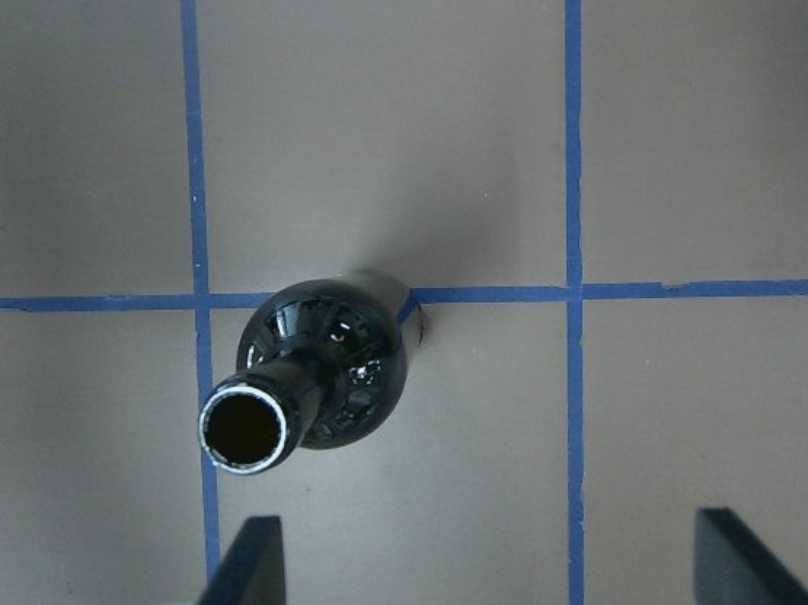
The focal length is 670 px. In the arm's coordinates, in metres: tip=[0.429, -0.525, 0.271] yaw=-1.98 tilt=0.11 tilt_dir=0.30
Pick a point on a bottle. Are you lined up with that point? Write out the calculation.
Bottle: pixel (322, 351)
Going straight down, the gripper lands at: (486, 366)
Error right in the picture ≈ -0.062 m
Error up in the picture ≈ 0.032 m
Picture right, in the arm's axes = (cos(yaw), sin(yaw)) = (cos(-1.98), sin(-1.98)) = (-0.398, -0.917)
Picture up, in the arm's axes = (-sin(yaw), cos(yaw)) = (0.917, -0.398)
Move = error right · picture right + error up · picture up = -0.062 · (-0.398, -0.917) + 0.032 · (0.917, -0.398) = (0.054, 0.044) m
Goal = tip + move = (0.429, -0.525) + (0.054, 0.044) = (0.483, -0.481) m
Distance to move = √(0.054² + 0.044²) = 0.070 m
Lined up (within 0.02 m)? 0.070 ≥ 0.02, so no
